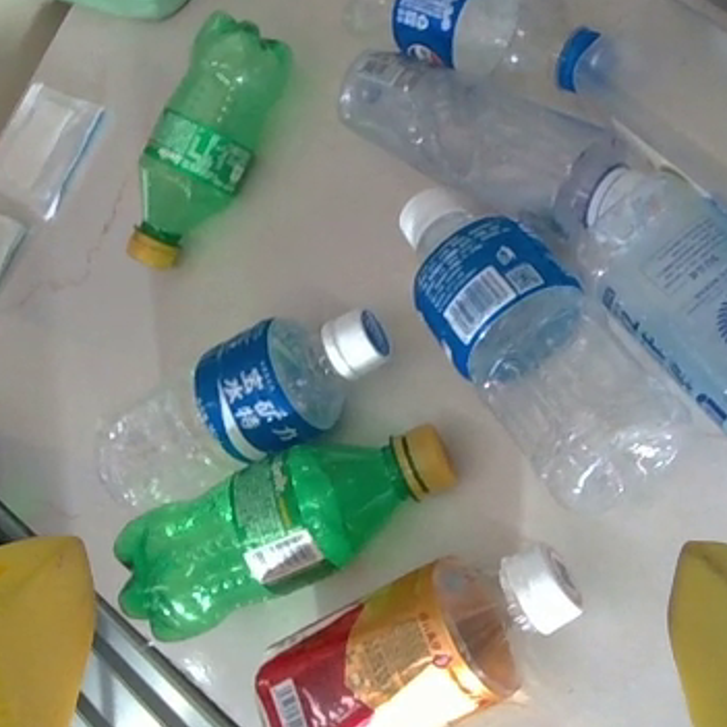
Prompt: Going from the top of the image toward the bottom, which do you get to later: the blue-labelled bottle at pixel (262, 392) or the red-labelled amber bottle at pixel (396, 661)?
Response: the red-labelled amber bottle

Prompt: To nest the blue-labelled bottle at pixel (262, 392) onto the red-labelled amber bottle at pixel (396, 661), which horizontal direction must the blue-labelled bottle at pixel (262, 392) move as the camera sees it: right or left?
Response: right

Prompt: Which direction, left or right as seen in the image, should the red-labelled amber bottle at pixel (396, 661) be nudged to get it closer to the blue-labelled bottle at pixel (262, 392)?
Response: left

